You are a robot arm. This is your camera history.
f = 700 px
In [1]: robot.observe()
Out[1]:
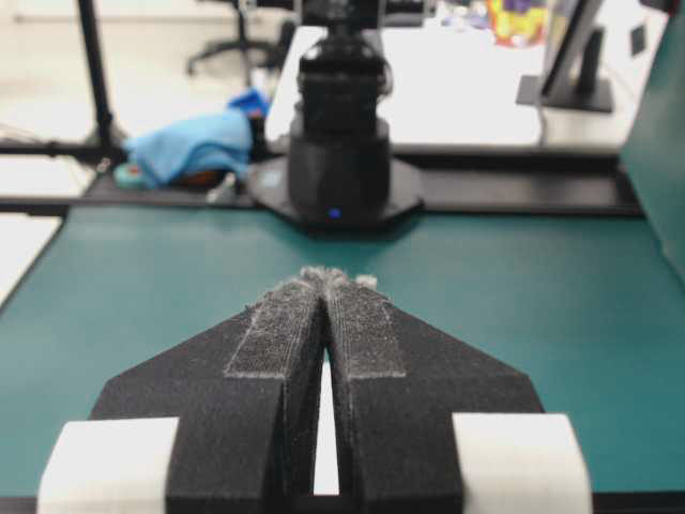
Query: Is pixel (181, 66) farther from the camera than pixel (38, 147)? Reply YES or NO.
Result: YES
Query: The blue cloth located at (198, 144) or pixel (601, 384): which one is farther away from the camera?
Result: blue cloth located at (198, 144)
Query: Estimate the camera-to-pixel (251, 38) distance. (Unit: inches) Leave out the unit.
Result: 154.9
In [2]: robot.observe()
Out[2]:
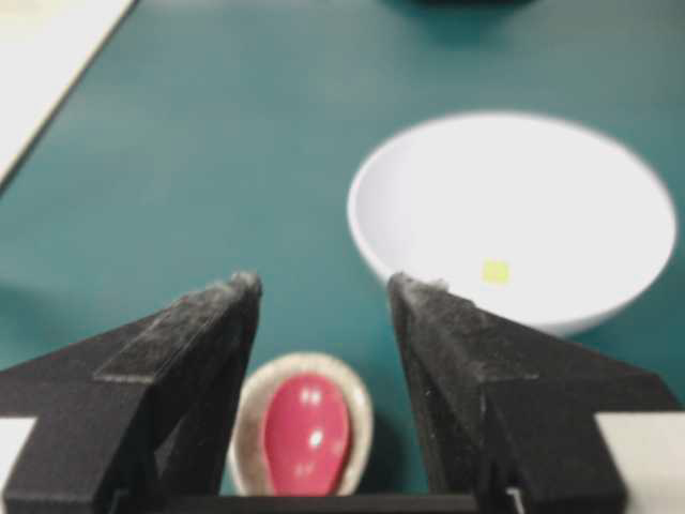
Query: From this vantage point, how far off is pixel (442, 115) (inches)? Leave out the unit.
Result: 20.8
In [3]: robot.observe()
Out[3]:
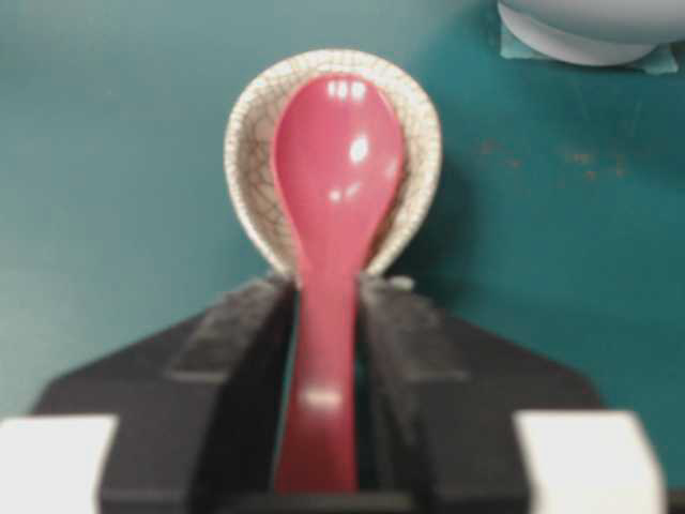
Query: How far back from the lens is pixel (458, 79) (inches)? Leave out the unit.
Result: 10.2
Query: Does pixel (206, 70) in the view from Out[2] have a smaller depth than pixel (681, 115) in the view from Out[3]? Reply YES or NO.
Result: NO
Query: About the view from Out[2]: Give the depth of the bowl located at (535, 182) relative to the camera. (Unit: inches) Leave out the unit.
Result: 16.1
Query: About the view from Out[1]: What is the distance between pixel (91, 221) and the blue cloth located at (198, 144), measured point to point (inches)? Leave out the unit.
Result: 6.5
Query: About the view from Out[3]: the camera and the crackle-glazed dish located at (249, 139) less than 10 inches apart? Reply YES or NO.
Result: YES
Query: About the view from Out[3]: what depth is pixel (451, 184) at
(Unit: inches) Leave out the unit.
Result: 9.1
